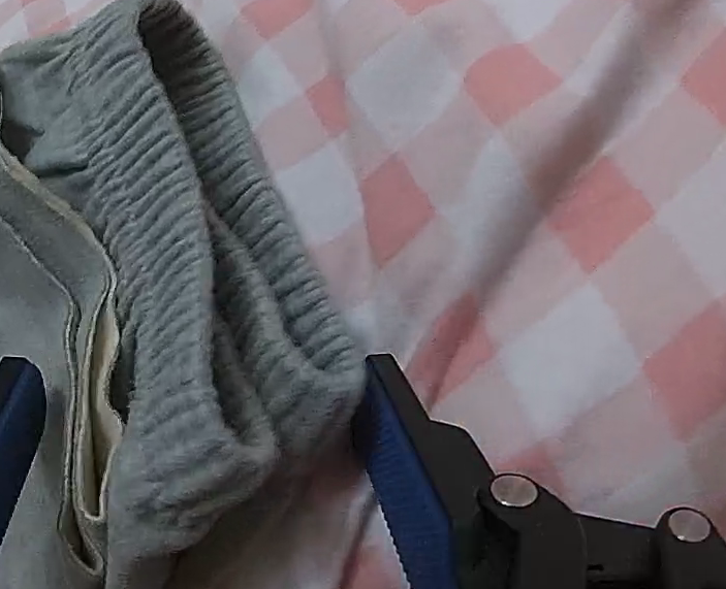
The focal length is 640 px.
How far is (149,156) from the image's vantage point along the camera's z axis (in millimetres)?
122

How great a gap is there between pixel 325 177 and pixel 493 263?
4.0 centimetres

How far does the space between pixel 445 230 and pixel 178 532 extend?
0.225 feet

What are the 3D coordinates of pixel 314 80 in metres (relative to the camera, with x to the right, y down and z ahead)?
(-0.010, -0.047, 0.134)

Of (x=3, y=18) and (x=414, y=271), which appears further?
(x=3, y=18)

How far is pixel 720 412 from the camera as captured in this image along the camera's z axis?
9.5cm

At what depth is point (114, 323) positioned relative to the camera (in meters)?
0.115

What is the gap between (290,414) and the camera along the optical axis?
0.108 metres

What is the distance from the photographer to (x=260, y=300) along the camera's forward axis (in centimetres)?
11.6

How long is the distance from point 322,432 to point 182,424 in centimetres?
2.4

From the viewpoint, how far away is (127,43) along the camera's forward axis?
0.126 metres

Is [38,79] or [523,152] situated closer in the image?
[523,152]

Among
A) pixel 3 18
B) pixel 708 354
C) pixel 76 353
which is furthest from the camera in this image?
pixel 3 18

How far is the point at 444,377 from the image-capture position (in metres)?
0.109

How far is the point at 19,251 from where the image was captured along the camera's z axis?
0.407 feet

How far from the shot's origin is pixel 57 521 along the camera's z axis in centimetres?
11.5

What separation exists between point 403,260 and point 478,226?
0.58 inches

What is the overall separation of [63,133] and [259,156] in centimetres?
4.5

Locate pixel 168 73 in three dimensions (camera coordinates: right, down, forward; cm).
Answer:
(-4.4, -5.1, 13.5)

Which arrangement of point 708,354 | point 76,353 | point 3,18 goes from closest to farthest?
point 708,354
point 76,353
point 3,18

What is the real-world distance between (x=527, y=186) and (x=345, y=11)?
56 millimetres

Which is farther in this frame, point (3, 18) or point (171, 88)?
point (3, 18)

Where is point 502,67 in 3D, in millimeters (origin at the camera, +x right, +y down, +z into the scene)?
(28, -41, 114)
